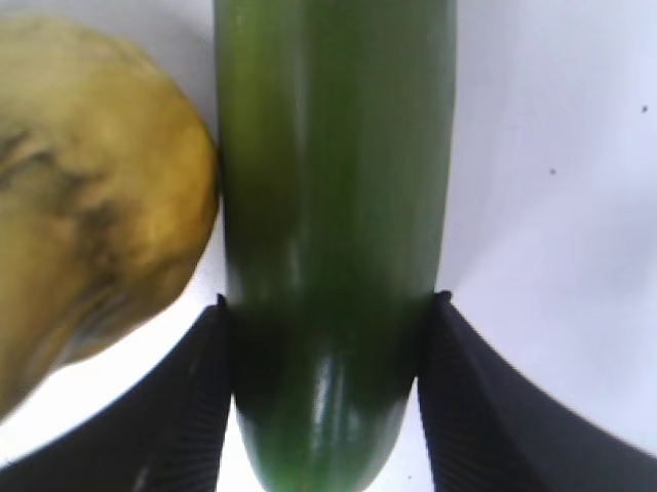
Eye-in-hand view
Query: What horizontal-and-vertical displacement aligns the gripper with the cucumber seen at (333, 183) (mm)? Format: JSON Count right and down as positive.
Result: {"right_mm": 1, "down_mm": -43}
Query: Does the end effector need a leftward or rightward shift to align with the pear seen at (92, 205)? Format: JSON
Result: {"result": "left"}
